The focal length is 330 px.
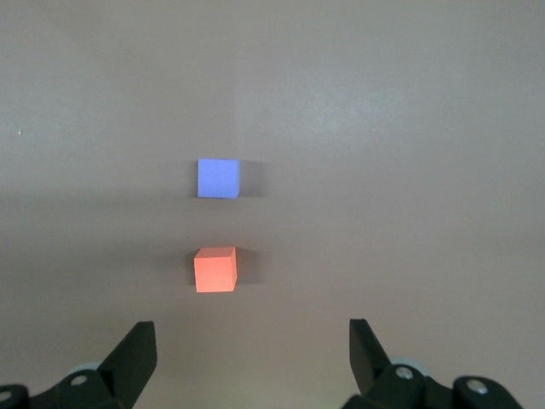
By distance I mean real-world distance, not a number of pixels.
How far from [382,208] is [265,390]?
42.4cm

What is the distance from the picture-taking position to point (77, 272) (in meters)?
0.604

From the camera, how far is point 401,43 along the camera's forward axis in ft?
1.751

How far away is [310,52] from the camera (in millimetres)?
536

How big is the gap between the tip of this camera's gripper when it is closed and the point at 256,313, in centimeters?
47.8

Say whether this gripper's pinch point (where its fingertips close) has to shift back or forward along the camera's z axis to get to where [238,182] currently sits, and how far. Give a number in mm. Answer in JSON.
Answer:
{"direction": "forward", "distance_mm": 364}

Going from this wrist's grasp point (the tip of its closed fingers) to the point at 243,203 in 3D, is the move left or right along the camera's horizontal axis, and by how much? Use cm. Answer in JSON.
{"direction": "left", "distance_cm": 4.3}

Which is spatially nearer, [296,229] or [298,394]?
[296,229]

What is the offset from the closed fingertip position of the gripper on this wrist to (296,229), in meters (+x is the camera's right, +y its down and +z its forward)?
(0.050, -0.017, 0.427)

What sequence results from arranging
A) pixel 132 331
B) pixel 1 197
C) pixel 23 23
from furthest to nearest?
pixel 1 197
pixel 23 23
pixel 132 331

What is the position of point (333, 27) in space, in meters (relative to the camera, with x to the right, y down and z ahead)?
(0.095, -0.288, 0.529)

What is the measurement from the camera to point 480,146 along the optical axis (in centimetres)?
56.3

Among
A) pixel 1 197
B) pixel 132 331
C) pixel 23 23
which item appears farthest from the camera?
pixel 1 197

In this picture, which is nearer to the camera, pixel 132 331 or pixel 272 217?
pixel 132 331

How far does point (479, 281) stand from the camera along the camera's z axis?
60.8 cm

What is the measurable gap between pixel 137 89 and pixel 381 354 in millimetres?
563

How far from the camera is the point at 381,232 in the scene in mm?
591

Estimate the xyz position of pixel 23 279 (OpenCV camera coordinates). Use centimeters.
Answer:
(-46.6, 13.7, 60.6)

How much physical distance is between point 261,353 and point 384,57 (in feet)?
1.889

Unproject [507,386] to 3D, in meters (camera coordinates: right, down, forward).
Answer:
(0.460, 0.357, 0.647)

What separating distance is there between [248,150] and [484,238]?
45.3 cm

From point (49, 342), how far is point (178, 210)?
0.370 meters

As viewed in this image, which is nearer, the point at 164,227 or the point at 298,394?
the point at 164,227

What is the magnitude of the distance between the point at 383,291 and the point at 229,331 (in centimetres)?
30.0

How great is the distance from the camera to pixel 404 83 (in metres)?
0.545

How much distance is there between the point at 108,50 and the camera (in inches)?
21.08

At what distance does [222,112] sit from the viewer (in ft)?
1.815
